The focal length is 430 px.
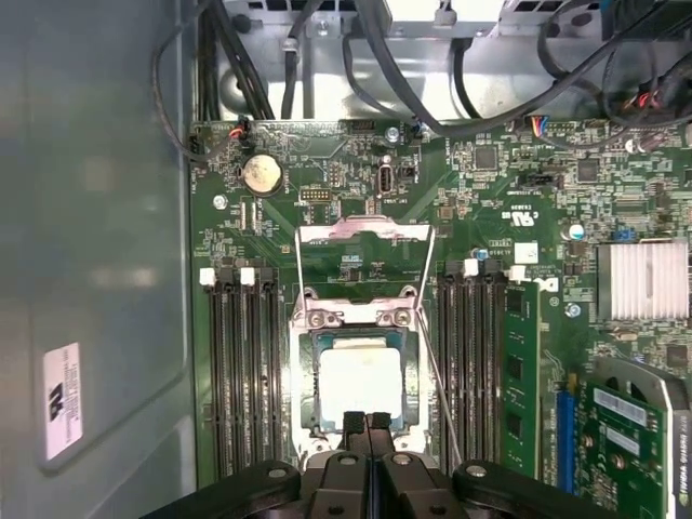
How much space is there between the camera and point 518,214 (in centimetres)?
23.8

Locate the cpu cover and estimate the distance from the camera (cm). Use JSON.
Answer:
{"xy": [367, 226], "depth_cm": 23.2}

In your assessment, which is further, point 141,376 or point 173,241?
point 173,241

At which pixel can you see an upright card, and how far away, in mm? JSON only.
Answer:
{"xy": [521, 378], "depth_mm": 216}

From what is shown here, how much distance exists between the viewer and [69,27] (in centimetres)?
12.9

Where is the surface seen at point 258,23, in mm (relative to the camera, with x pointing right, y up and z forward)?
(-49, 140, 246)

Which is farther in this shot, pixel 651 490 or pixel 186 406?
pixel 186 406

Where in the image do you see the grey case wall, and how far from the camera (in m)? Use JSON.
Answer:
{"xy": [98, 249], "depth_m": 0.145}

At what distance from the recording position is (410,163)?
23.5cm

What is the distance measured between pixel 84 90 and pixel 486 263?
0.609 ft

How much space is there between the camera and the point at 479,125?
227 mm

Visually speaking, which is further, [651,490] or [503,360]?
[503,360]

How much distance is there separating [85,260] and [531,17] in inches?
10.30

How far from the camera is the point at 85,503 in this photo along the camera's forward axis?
13.5cm

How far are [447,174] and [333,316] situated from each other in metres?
0.099

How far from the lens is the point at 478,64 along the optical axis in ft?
0.815

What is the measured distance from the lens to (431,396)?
23.7 centimetres

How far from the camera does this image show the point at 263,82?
24.9 centimetres

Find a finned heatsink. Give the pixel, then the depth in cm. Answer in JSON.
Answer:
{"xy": [646, 279], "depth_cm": 23.2}

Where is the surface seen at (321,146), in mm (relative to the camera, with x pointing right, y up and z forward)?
(-12, 64, 234)

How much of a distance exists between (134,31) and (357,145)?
115 millimetres
